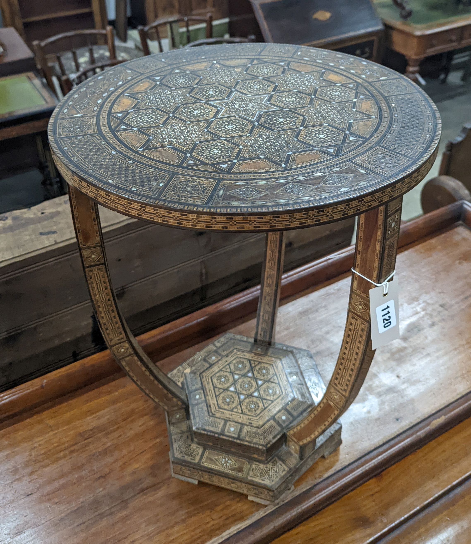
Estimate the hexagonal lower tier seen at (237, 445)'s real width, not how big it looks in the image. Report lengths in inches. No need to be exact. 10 inches
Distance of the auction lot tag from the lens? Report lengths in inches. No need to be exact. 39 inches
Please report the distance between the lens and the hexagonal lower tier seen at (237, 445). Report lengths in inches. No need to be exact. 47 inches
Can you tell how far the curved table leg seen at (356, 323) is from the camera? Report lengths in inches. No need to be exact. 40 inches
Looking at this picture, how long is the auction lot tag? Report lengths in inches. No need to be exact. 3 inches
